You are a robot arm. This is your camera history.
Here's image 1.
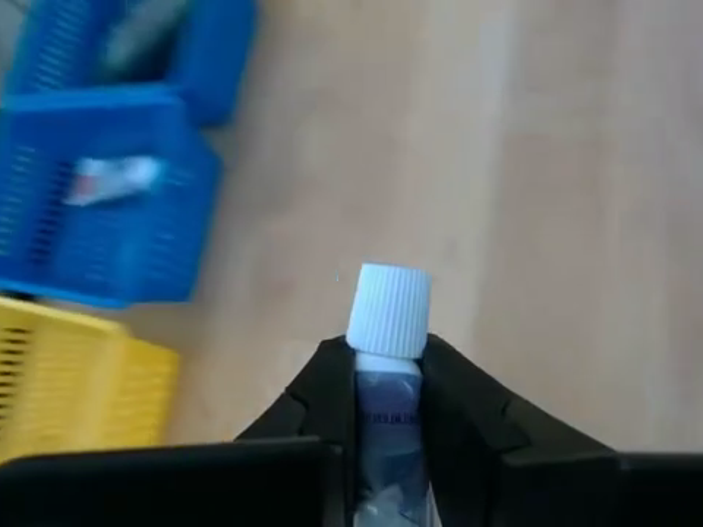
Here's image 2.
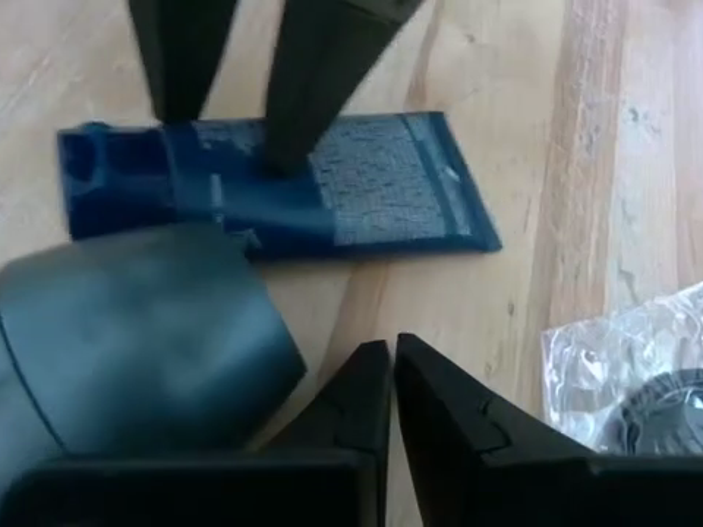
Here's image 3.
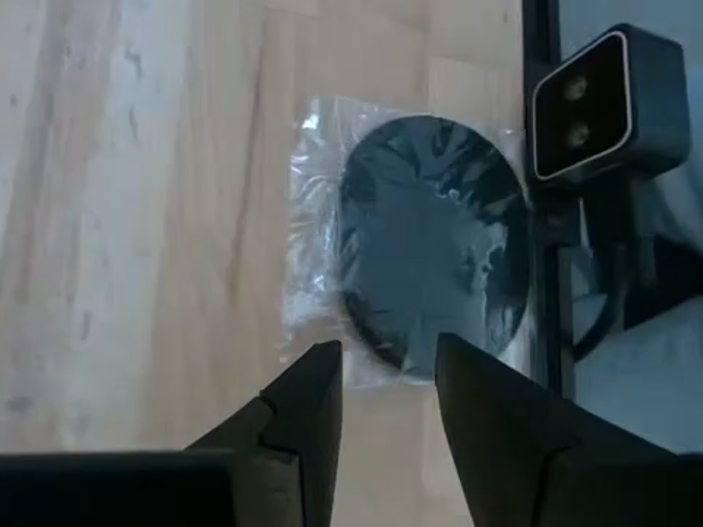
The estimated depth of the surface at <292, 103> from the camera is 17.6 cm.
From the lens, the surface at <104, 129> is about 15.7 cm away.
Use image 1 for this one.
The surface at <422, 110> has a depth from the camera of 25.1 cm.
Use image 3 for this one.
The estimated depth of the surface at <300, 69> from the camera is 18.0 cm.
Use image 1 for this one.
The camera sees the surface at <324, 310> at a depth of 24.5 cm.
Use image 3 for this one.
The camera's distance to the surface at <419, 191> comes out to 16.9 cm.
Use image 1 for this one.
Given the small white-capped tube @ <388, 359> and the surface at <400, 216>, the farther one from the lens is the surface at <400, 216>.
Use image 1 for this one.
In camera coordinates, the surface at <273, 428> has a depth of 6.5 cm.
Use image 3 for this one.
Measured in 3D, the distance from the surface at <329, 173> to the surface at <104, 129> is 7.7 cm.
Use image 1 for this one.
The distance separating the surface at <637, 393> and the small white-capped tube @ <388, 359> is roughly 14.6 cm.
